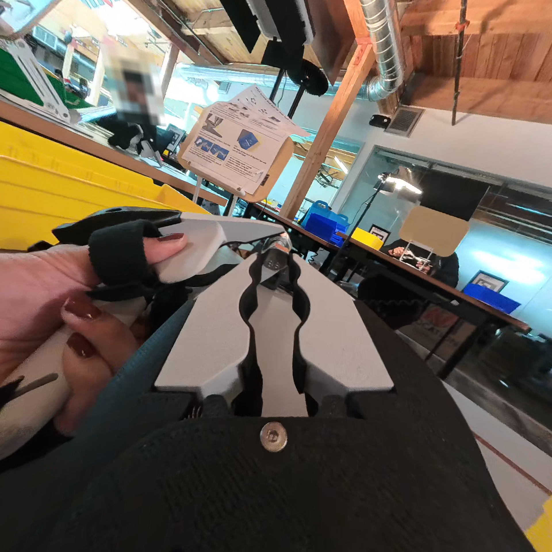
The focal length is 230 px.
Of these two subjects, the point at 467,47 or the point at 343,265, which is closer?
the point at 343,265

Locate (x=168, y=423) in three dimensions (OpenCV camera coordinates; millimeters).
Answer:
(-26, 36, 56)

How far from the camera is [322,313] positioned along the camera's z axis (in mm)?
89

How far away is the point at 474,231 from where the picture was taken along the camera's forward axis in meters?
3.107

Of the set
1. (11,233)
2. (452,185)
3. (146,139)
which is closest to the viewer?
(11,233)

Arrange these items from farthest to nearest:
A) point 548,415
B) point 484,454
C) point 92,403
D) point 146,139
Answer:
point 548,415, point 146,139, point 484,454, point 92,403

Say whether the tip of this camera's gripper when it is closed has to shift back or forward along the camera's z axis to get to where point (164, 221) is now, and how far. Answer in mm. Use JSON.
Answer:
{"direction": "back", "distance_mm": 18}

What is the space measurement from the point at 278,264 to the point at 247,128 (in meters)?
0.737

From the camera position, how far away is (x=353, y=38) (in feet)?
9.240

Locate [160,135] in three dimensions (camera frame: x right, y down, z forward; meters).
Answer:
(-0.973, -1.187, 1.957)

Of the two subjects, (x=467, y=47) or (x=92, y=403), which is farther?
(x=467, y=47)

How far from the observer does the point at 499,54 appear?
2.633m

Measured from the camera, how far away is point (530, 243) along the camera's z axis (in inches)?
110.10

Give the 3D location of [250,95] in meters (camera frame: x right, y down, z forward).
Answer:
(-0.093, -0.654, 0.840)

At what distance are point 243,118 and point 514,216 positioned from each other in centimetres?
384.7

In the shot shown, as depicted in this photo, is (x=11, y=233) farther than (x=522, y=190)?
No

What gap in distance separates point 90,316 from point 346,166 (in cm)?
491.7

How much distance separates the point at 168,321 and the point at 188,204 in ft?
1.511

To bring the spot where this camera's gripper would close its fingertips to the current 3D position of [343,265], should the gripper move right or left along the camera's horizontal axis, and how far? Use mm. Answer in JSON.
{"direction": "right", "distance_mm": 618}

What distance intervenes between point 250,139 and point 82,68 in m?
6.404

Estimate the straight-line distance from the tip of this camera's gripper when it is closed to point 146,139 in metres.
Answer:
0.886

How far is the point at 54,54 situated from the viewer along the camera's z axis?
4.216 meters

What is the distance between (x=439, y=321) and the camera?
3319 millimetres

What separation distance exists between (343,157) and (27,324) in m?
4.985

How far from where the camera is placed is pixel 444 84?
322.1cm

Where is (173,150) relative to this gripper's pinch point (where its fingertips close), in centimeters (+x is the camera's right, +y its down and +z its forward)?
(-91.5, -111.3, 192.1)

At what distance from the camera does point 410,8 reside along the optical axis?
238.5 cm
